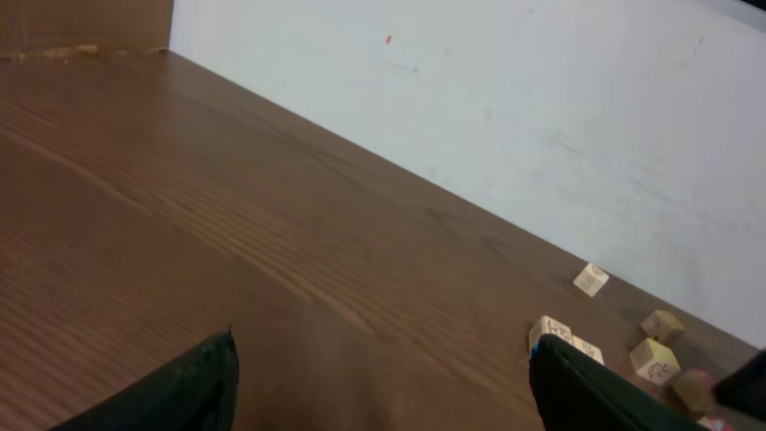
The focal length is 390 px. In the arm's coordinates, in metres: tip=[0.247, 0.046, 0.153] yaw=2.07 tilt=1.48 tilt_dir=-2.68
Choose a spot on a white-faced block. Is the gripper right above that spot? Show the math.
White-faced block: pixel (652, 358)
Going straight down, the gripper lands: below the image
Gap right in the image: about 0.365 m
Gap up in the image: about 0.209 m
Image right, in the arm's axes = (cos(yaw), sin(yaw)) = (cos(2.07), sin(2.07)) = (-0.479, 0.878)
Image up, in the arm's axes = (-sin(yaw), cos(yaw)) = (-0.878, -0.479)
Move = gap right * image right + gap up * image up = 0.365 * (-0.479, 0.878) + 0.209 * (-0.878, -0.479) = (-0.358, 0.220) m
Target = tip + move = (0.247, 0.046) + (-0.358, 0.220) = (-0.111, 0.266) m
Length of the move = sqrt((-0.358)^2 + 0.220^2) = 0.420 m
Lined up (within 0.02 m)? 0.420 >= 0.02, so no
